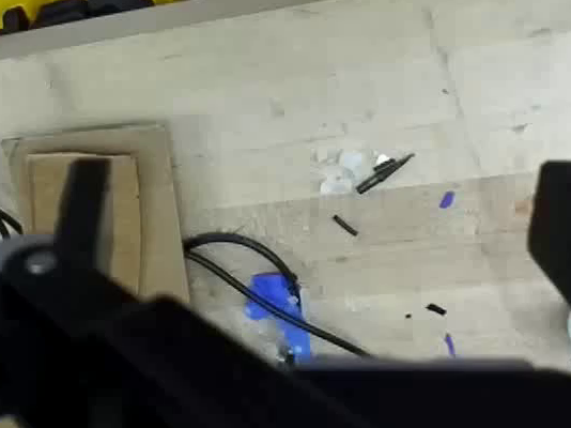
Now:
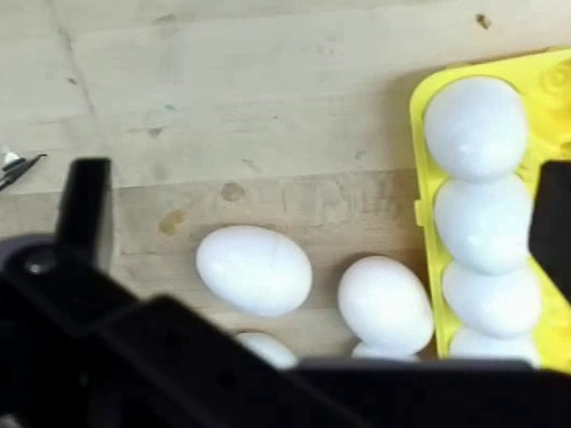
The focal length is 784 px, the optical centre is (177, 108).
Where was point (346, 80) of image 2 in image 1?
out of view
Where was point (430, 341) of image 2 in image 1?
out of view
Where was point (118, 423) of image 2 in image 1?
on the gripper
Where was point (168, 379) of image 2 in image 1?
on the gripper
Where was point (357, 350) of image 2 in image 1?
out of view
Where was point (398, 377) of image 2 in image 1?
on the gripper
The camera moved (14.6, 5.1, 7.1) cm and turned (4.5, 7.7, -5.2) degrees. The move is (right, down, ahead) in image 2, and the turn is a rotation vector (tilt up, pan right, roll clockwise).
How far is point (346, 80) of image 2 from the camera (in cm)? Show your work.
Match in image 1: out of view, so can't triangulate
Depth by eye ≈ 39.0 cm
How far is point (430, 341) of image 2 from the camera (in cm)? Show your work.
Match in image 1: out of view, so can't triangulate
Depth by eye ≈ 44.1 cm
